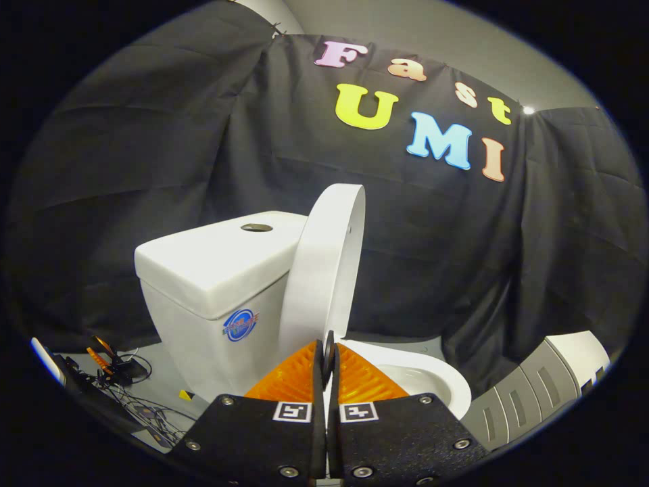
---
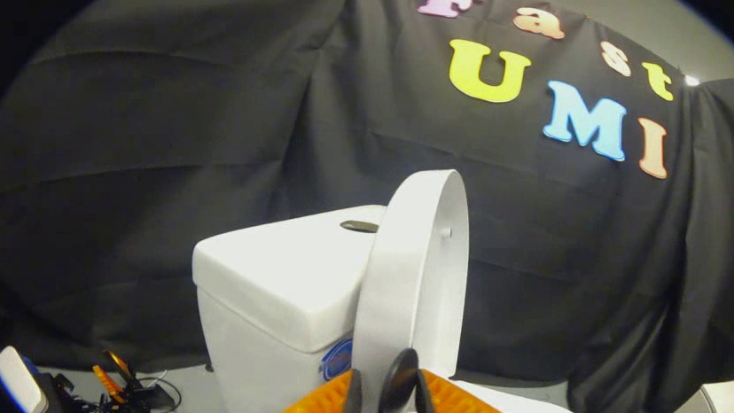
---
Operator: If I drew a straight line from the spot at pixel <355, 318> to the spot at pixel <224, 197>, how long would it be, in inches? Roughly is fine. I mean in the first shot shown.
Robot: 37
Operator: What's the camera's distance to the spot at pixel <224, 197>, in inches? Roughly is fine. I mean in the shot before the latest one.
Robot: 37
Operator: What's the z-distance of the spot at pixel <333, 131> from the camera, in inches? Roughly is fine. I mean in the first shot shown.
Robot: 37
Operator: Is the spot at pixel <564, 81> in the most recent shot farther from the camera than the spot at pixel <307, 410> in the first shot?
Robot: Yes
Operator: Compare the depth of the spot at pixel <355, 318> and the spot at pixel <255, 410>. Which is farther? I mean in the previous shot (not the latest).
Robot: spot at pixel <355, 318>
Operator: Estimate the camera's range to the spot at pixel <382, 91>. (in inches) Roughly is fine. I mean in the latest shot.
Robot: 39
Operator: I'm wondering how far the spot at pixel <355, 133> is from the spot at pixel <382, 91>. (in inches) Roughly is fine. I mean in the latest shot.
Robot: 8
